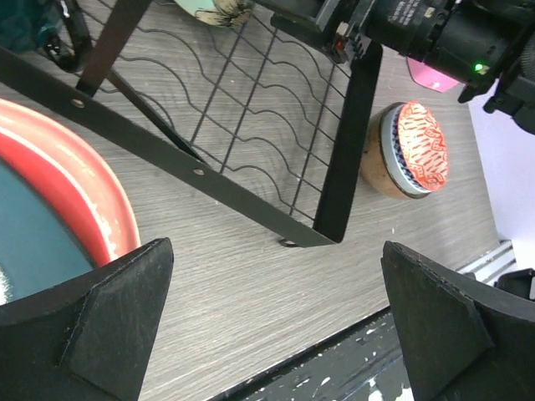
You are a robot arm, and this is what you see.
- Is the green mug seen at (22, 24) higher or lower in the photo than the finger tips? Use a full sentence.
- The green mug seen at (22, 24) is higher in the photo.
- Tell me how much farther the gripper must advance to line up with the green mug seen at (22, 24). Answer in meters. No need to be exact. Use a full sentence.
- Depth-wise, along the approach, the green mug seen at (22, 24) lies in front of the fingers by 0.15 meters.
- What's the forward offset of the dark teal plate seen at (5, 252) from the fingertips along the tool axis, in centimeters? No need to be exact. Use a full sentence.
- The forward offset of the dark teal plate seen at (5, 252) from the gripper's fingertips along the tool axis is 2 centimeters.
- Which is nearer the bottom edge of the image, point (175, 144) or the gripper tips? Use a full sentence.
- The gripper tips are closer to the bottom edge than point (175, 144).
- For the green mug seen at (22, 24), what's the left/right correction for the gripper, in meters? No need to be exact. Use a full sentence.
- Centering the tool tip on the green mug seen at (22, 24) calls for a sideways translation of 0.16 meters left.
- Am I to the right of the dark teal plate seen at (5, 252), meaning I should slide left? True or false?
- true
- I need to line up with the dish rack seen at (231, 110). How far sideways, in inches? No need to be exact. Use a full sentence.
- Measured sideways from the fingers, the position of the dish rack seen at (231, 110) is 2 inches left.
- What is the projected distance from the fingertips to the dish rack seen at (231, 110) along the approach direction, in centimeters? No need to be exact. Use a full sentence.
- Only counting the approach direction, the dish rack seen at (231, 110) is forward of the fingertip plane by 22 centimeters.
